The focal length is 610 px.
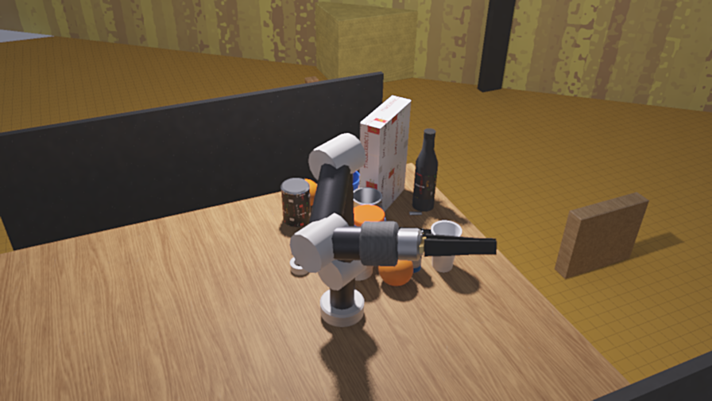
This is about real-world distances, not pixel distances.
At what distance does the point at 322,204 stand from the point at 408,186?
0.762 m

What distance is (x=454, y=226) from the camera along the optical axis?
4.753 feet

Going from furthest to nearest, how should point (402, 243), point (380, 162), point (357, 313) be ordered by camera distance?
point (380, 162) > point (357, 313) > point (402, 243)

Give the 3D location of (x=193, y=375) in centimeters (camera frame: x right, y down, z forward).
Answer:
(-31.9, 34.2, 120.6)

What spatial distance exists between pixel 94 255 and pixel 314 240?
30.45 inches

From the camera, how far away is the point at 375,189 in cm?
157.1

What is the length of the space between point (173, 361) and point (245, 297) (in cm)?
22.1

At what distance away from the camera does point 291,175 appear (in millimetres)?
2024

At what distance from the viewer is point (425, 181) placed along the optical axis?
1.619 m

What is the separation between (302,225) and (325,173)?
533 millimetres

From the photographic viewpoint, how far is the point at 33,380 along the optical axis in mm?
1189

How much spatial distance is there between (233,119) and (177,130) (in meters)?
0.164

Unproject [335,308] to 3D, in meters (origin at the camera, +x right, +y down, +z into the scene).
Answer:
(-0.043, 0.230, 1.313)

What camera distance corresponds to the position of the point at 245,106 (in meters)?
1.826

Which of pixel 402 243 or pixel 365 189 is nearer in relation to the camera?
pixel 402 243

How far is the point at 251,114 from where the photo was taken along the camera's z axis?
1.847m

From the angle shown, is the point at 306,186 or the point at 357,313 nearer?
the point at 357,313

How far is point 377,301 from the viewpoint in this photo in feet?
4.542

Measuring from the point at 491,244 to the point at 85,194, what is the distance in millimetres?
1277

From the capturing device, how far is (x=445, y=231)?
4.815 ft

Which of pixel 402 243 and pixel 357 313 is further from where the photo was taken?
pixel 357 313

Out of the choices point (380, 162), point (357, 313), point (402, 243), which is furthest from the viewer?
point (380, 162)

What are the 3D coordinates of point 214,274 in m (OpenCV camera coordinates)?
(-0.335, 0.174, 1.452)
